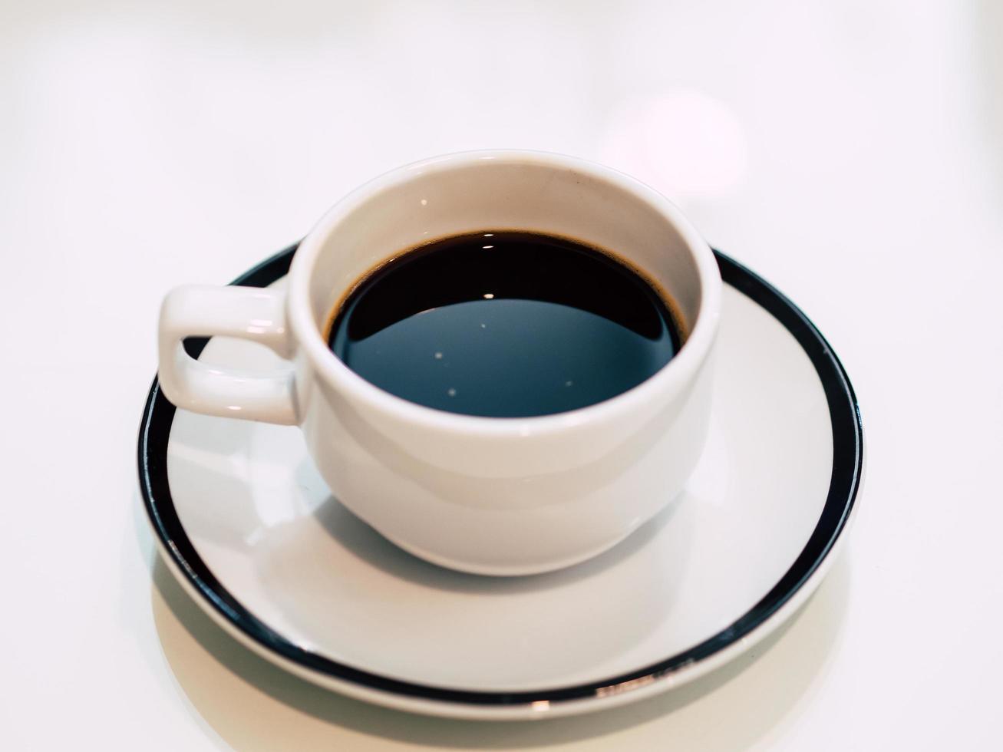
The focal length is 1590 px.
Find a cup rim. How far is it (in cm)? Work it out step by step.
Position in the image: (486, 423)
Edges: (287, 306), (717, 306)
Size in pixels = 717 - 287 = 430 px
Physical size ≈ 7.8 cm
Distance from the camera = focal length × physical size / size in pixels = 1590 × 7.8 / 430 = 28.8 cm
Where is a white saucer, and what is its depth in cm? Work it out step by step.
Position in the image: (520, 624)
Edges: (179, 578), (852, 509)
Size in pixels = √((852 - 179)² + (578 - 509)²) = 677 px
Physical size ≈ 12.9 cm
Distance from the camera = focal length × physical size / size in pixels = 1590 × 12.9 / 677 = 30.3 cm
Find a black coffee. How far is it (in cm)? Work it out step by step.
Position in the image: (503, 325)
Edges: (332, 325), (675, 328)
Size in pixels = √((675 - 332)² + (328 - 325)²) = 343 px
Physical size ≈ 7.1 cm
Distance from the camera = focal length × physical size / size in pixels = 1590 × 7.1 / 343 = 32.9 cm
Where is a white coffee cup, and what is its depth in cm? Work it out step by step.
Position in the image: (448, 451)
Edges: (160, 339), (709, 395)
Size in pixels = √((709 - 160)² + (395 - 339)²) = 552 px
Physical size ≈ 10.2 cm
Distance from the camera = focal length × physical size / size in pixels = 1590 × 10.2 / 552 = 29.4 cm
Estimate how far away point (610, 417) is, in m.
0.273
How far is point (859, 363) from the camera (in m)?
0.381
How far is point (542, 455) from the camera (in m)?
0.273
